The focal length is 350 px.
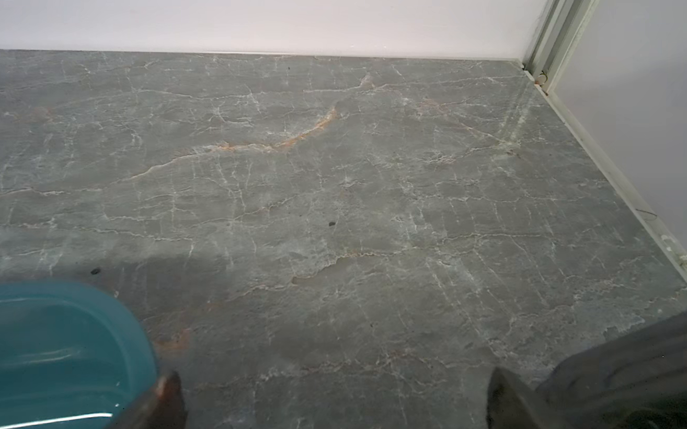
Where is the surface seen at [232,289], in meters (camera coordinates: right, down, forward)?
(-0.065, 0.041, 0.207)

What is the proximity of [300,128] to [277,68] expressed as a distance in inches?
4.23

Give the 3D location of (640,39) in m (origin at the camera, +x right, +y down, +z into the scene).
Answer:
(0.284, -0.157, 0.336)

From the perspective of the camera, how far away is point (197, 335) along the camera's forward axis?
0.189 metres

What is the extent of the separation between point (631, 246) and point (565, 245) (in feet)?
0.152

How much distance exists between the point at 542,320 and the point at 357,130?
0.630 feet

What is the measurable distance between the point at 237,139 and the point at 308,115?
0.230ft

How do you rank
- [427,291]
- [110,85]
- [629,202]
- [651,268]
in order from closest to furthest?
[427,291] → [651,268] → [629,202] → [110,85]

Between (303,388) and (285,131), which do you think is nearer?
(303,388)

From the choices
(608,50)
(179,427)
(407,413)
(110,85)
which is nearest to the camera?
(179,427)

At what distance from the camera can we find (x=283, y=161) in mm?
279

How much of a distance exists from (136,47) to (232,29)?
11.3 cm

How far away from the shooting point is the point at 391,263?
227 mm

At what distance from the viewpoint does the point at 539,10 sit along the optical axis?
400 millimetres

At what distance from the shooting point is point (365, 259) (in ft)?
0.744

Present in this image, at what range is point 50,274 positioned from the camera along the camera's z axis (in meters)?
0.205

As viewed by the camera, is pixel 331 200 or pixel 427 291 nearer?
pixel 427 291

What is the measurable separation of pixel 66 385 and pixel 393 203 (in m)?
0.206

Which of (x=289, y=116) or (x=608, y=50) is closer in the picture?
(x=289, y=116)

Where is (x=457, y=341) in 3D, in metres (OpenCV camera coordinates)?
(0.062, 0.064, 0.197)

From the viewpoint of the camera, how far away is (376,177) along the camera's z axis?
275 mm

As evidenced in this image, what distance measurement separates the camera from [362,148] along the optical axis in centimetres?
29.6

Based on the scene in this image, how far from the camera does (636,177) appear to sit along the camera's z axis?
336 mm
